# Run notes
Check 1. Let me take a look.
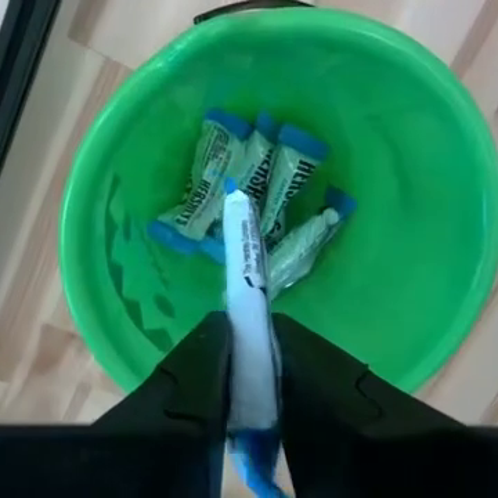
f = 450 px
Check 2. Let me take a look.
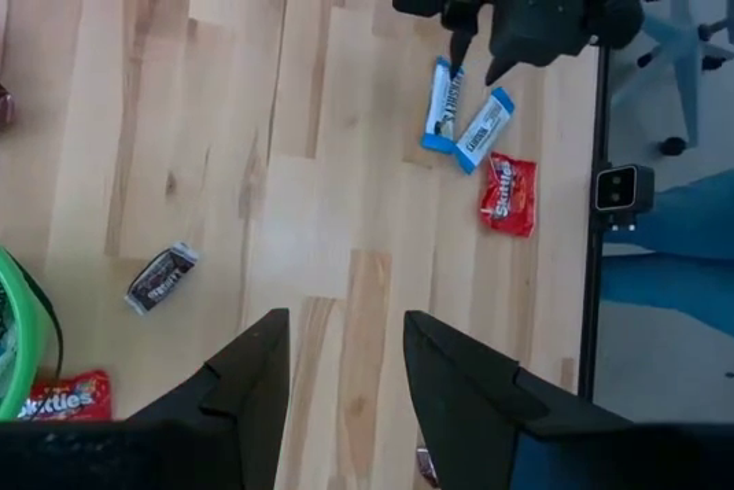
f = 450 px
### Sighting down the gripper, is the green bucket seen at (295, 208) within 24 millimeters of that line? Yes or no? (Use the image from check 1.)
No.

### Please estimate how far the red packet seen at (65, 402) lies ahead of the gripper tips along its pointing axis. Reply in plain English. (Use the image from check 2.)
The axial distance from the jaws to the red packet seen at (65, 402) is 195 millimeters.

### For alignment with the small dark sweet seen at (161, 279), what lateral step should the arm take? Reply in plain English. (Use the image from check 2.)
Relative to the jaws, the side-to-side position of the small dark sweet seen at (161, 279) is 134 millimeters to the left.

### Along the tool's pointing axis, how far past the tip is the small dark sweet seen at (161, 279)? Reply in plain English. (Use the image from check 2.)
Counting only the direction the gripper points, the small dark sweet seen at (161, 279) is ahead of the jaw tips by 243 millimeters.

